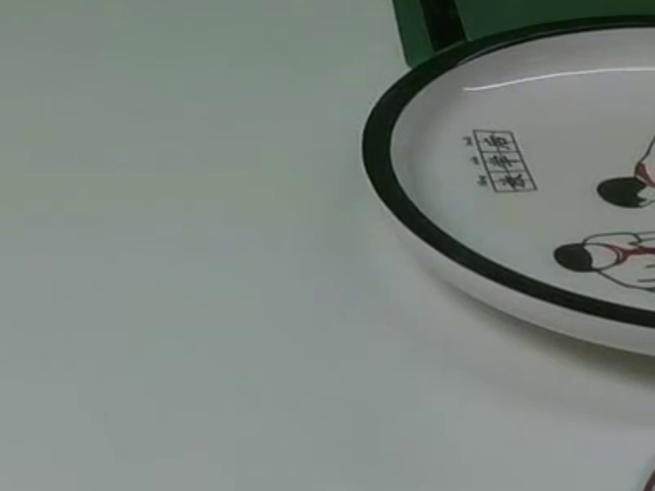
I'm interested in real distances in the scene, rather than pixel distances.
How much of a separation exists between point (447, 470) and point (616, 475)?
1.52 inches

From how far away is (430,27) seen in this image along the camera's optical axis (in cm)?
56.5

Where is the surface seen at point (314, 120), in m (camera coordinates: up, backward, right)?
(0.042, -0.505, -0.005)

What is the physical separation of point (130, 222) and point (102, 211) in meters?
0.01

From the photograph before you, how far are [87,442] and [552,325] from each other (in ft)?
0.39

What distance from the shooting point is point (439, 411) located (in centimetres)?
37.0

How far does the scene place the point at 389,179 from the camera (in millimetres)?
422

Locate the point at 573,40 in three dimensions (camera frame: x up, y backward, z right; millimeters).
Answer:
(67, -507, 81)

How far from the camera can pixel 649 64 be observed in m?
0.51

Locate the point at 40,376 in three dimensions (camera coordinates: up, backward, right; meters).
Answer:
(-0.034, -0.380, -0.075)

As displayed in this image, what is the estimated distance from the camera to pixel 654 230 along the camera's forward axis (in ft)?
1.42

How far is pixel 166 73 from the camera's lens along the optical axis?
21.20 inches

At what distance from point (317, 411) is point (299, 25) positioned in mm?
239

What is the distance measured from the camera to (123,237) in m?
0.44

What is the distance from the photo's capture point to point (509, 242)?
1.397ft

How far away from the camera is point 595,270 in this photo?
1.357 feet

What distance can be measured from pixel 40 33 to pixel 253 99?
0.333 feet
